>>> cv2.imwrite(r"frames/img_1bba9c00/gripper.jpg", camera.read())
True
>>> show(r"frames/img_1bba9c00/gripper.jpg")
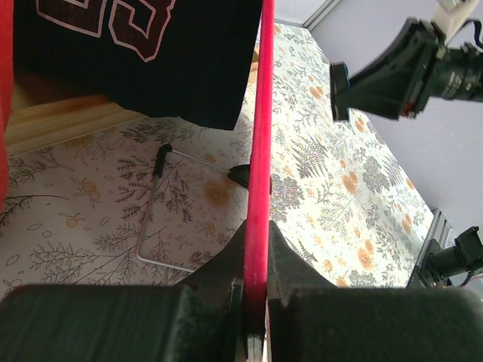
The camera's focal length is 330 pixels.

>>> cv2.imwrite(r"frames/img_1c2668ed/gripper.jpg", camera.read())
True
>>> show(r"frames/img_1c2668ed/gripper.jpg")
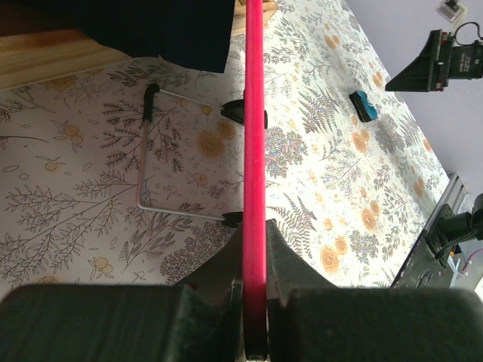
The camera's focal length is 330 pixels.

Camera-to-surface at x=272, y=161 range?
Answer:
roughly 47.4 centimetres
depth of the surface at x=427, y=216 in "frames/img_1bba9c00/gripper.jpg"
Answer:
roughly 89.6 centimetres
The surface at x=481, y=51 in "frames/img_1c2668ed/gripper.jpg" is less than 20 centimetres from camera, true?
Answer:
no
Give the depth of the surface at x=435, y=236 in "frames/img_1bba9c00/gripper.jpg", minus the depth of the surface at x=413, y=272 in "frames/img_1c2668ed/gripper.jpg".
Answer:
27.1 centimetres
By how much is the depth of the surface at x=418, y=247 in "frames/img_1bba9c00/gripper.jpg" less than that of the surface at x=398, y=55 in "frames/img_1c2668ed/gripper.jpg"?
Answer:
17.4 centimetres
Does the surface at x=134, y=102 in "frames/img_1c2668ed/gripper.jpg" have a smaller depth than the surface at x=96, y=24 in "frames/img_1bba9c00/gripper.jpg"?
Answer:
no
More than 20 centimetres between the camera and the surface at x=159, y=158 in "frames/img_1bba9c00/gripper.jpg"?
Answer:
yes
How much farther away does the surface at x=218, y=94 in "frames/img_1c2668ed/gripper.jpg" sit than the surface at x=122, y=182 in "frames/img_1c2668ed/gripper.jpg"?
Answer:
roughly 12.9 centimetres
